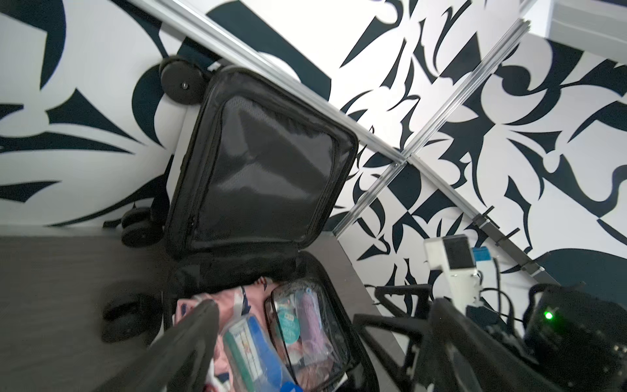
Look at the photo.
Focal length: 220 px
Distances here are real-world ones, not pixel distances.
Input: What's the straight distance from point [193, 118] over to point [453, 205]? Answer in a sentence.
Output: The straight-line distance between point [193, 118] and point [453, 205] is 77.5 cm.
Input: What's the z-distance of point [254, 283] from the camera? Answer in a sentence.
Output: Point [254, 283] is at a depth of 49.7 cm.
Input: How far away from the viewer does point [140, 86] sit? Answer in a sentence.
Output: The camera is separated from point [140, 86] by 34.4 cm.
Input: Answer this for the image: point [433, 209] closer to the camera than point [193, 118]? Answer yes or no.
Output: No
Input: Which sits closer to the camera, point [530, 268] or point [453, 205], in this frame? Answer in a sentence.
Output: Point [530, 268] and point [453, 205] differ in depth, and the closer of them is point [530, 268].
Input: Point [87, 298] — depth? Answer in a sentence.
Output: The photo places point [87, 298] at a depth of 34.8 cm.
